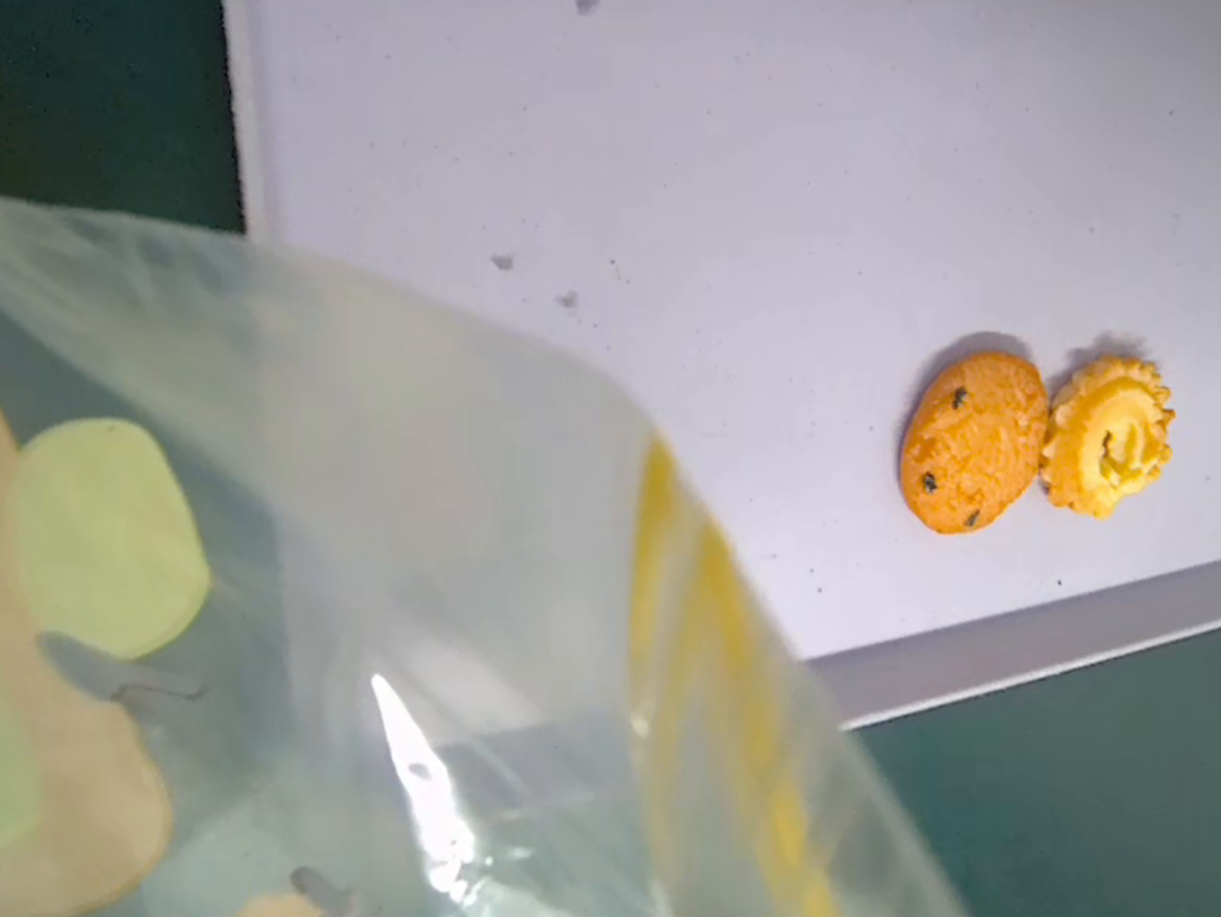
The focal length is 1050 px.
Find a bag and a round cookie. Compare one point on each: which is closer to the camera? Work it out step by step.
Bag: pixel (102, 656), depth ≈ 18.6 cm
Round cookie: pixel (976, 428), depth ≈ 24.7 cm
Compare the depths: 18.6 < 24.7
Answer: bag
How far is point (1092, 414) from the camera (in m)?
0.26
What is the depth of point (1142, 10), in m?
0.23
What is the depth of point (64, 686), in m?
0.18
